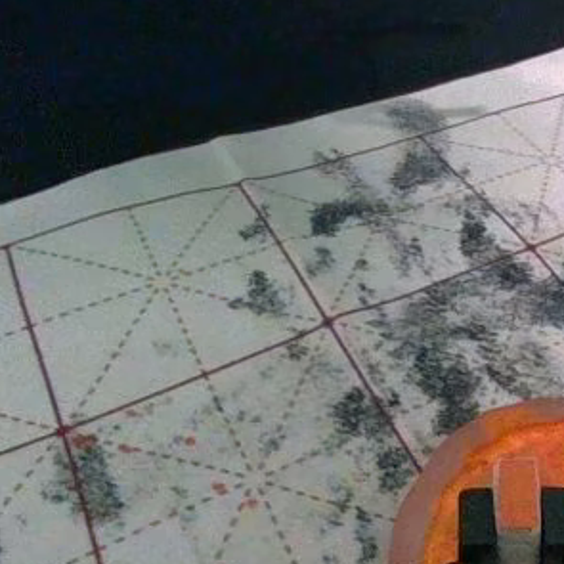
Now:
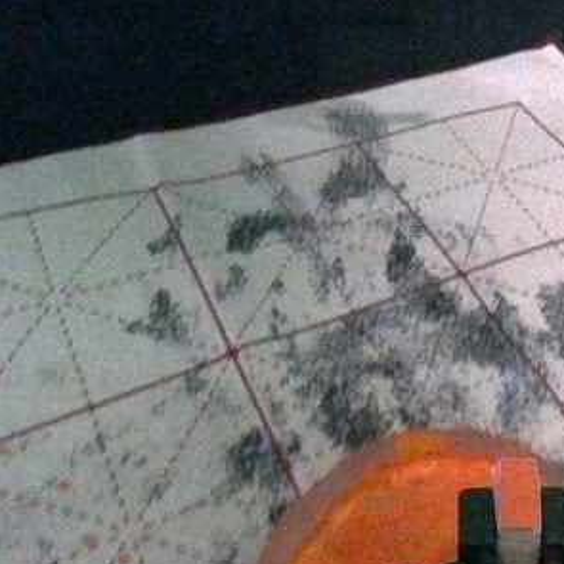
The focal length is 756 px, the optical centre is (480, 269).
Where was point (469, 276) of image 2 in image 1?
[537, 249]
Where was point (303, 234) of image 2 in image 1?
[379, 218]
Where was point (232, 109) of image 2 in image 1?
[301, 111]
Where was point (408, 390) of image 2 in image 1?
[492, 350]
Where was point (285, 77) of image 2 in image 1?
[347, 80]
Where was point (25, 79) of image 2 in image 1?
[111, 92]
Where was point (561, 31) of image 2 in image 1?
out of view
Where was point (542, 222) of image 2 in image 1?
out of view
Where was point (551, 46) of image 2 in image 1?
out of view
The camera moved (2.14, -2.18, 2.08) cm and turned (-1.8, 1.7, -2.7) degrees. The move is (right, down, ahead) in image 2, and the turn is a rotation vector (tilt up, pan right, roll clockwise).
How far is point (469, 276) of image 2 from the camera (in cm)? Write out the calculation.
In image 1: (537, 249)
Lens distortion: small
Corrected for the turn = (537, 249) rotated by (1.8, -1.7, 2.7) degrees = (516, 227)
Shift in y = 227 - 276 = -49 px
Pixels from centre = 227 - 269 = -42 px
Depth = (focal length · move down - pixels from centre · move ahead) / shift = (756 · (-2.18) - (-42) · 2.08) / (-49) = (-1648.08 - (-87.36)) / (-49) = -1560.72 / (-49) = 31.9 cm
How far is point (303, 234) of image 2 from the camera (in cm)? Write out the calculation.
In image 1: (379, 218)
Lens distortion: small
Corrected for the turn = (379, 218) rotated by (1.8, -1.7, 2.7) degrees = (359, 189)
Shift in x = 359 - 303 = 56 px
Pixels from centre = 359 - 480 = -121 px
Depth = (focal length · move right - pixels from centre · move ahead) / shift = (756 · 2.14 - (-121) · 2.08) / 56 = (1617.84 - (-251.68)) / 56 = 1869.52 / 56 = 33.4 cm
